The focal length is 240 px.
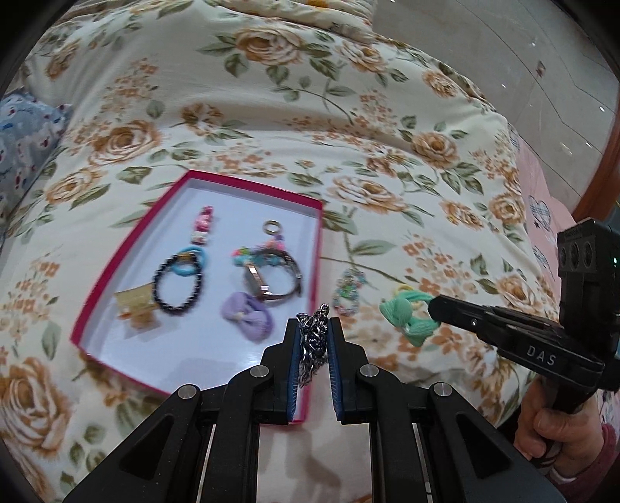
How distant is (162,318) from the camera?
0.622 feet

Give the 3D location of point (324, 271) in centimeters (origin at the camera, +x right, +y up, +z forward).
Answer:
(1.3, -0.7, 28.6)

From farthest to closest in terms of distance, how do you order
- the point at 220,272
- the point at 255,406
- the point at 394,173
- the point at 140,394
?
1. the point at 394,173
2. the point at 220,272
3. the point at 140,394
4. the point at 255,406

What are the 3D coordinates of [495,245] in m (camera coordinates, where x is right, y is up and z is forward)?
(0.450, 0.049, 0.466)

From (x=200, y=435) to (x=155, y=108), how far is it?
1.943 feet

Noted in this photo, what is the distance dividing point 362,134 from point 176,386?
2.210ft

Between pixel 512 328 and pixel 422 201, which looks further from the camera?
pixel 422 201

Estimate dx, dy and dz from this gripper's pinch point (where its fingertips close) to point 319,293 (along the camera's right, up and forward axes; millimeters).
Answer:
(6, 3, 130)

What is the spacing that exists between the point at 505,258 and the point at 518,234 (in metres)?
0.24

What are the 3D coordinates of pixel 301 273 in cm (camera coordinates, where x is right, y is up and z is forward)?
(-1.4, -0.9, 27.3)

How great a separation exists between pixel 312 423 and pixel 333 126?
625mm

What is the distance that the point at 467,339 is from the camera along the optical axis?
24.6cm

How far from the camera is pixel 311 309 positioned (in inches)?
9.15

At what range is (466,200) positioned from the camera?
23.98 inches

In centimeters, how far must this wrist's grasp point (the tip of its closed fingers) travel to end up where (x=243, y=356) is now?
10.0

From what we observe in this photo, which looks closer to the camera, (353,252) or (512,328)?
(512,328)

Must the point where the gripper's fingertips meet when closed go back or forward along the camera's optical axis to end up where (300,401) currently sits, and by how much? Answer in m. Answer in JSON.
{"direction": "forward", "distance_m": 0.037}

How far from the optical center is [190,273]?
0.750ft

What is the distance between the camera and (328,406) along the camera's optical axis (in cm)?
17.7

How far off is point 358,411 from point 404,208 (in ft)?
1.38

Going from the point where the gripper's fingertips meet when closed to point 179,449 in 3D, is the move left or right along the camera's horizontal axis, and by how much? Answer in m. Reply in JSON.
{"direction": "left", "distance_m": 0.035}

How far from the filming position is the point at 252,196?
1.103ft

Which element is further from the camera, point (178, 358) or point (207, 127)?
point (207, 127)

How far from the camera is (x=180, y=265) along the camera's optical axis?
23.1 centimetres

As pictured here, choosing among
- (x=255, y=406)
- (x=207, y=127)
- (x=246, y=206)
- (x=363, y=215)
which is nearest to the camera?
(x=255, y=406)

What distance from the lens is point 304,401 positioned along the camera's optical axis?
164mm

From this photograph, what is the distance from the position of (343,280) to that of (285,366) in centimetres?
20.4
